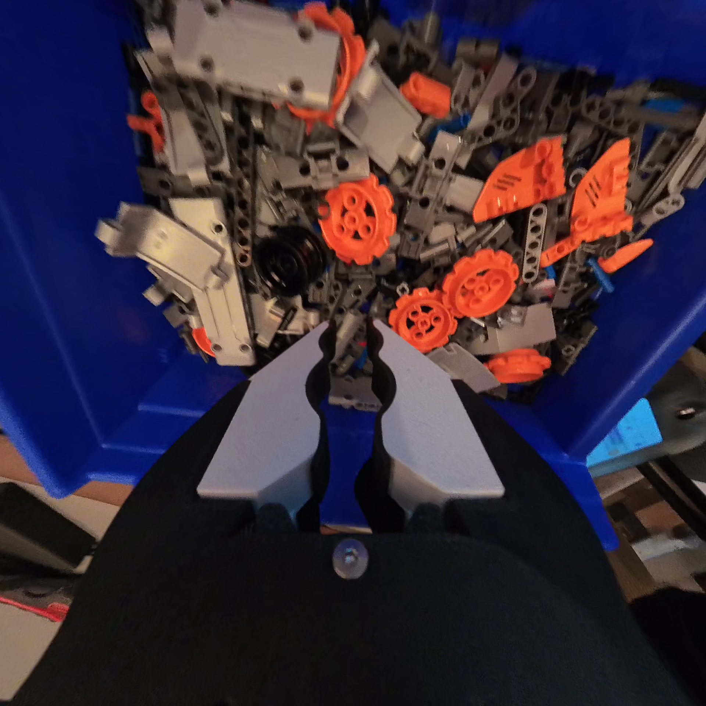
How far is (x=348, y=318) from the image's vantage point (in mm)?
174

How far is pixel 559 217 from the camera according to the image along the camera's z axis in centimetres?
14.9

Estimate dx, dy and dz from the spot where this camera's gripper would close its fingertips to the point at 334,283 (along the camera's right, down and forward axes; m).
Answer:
(-0.010, -0.023, 0.013)

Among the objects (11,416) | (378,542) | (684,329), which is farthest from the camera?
(684,329)

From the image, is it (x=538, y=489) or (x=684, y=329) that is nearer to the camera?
(x=538, y=489)

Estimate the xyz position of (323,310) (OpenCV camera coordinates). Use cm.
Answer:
(-1.8, -2.5, 17.6)

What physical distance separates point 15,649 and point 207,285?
853mm

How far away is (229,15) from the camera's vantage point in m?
0.103

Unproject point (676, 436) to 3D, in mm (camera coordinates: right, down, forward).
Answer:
(249, 64, 228)

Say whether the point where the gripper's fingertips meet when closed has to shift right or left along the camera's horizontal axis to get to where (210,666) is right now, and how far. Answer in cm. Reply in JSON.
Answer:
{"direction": "left", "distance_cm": 1.9}

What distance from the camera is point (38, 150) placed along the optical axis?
0.101 meters

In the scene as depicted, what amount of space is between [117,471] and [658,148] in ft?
0.990

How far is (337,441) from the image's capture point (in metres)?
0.175

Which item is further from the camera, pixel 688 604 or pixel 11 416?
pixel 688 604

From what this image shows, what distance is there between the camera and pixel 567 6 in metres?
0.095

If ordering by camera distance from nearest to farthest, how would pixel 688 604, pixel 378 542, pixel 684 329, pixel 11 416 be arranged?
pixel 378 542 < pixel 11 416 < pixel 684 329 < pixel 688 604

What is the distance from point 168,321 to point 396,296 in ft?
0.459

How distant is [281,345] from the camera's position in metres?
0.187

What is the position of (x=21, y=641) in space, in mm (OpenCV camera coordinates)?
(-561, 488, 501)

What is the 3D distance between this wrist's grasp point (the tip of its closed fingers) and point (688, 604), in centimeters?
34.2

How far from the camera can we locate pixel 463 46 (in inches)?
4.70

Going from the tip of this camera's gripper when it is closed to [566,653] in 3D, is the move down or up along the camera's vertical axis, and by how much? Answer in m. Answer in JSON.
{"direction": "down", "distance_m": 0.056}

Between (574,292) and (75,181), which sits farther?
(574,292)

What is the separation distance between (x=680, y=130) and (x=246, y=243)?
21.1 cm

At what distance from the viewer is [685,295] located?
0.142m

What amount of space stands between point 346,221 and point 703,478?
64.2 cm

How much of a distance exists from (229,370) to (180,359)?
3.3 cm
